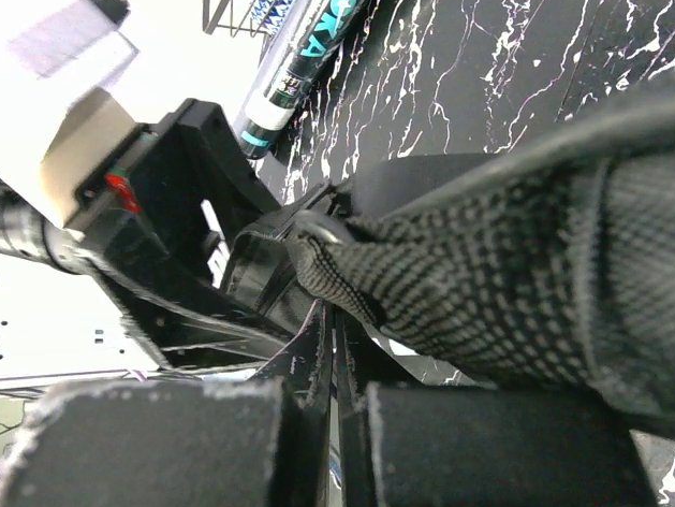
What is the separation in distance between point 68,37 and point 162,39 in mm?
642

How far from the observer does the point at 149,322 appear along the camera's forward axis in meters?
0.189

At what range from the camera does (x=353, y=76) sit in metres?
0.454

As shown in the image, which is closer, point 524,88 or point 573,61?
point 573,61

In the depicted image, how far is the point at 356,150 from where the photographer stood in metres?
0.437

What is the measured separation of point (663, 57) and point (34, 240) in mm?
317

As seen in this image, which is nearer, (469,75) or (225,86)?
(469,75)

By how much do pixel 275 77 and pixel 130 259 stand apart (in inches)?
15.82

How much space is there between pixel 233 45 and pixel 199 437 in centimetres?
79.2

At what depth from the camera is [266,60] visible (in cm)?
50.3

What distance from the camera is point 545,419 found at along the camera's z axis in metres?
0.033

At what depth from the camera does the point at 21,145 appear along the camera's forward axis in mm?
140

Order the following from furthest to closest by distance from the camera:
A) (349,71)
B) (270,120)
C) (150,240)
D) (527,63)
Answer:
(270,120) > (349,71) > (527,63) > (150,240)

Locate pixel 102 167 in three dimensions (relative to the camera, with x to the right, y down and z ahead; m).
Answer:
(-0.091, -0.034, 0.163)

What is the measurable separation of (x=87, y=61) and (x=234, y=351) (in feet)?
0.454

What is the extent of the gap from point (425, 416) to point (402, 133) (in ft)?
1.185

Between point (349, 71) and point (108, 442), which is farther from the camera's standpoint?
point (349, 71)

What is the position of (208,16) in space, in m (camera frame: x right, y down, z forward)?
(-0.176, -0.324, 0.575)

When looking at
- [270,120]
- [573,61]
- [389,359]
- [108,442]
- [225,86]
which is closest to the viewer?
[108,442]

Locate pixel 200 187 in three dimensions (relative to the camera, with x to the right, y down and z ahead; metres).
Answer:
(-0.069, -0.033, 0.211)

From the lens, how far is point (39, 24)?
4.67 inches

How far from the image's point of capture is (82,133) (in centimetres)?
15.1

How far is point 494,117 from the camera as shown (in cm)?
29.1
